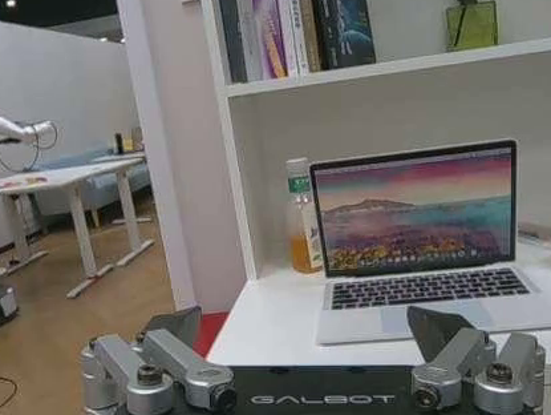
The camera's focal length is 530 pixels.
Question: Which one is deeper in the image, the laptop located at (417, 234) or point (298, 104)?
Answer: point (298, 104)

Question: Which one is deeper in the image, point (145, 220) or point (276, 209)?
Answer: point (145, 220)

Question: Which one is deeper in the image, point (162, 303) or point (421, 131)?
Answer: point (162, 303)

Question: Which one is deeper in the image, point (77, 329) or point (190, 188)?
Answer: point (77, 329)

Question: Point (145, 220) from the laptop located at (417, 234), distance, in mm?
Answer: 4282 mm

